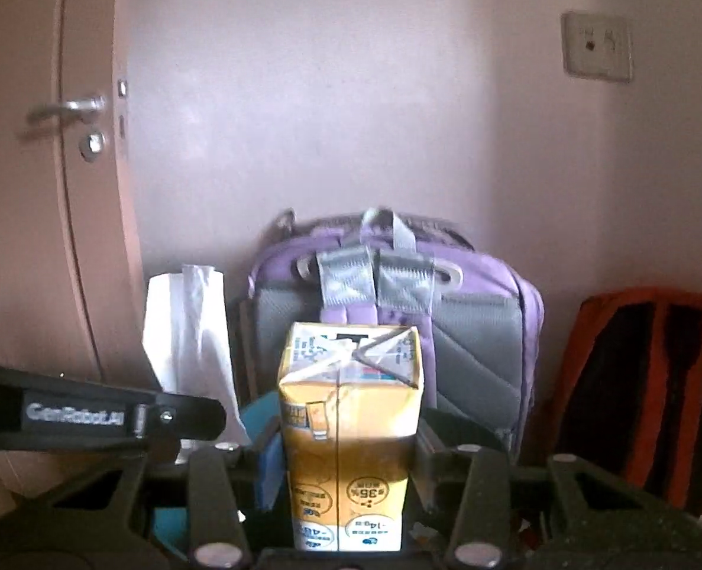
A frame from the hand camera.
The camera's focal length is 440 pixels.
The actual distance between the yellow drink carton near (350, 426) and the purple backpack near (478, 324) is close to 30.3 cm.
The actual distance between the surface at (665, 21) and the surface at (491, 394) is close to 51.4 cm.
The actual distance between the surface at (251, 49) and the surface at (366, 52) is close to 18.4 cm.
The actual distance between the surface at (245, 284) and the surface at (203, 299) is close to 55.1 cm.
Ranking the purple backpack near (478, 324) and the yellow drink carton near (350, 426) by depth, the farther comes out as the purple backpack.
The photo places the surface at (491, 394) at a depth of 40.5 cm.
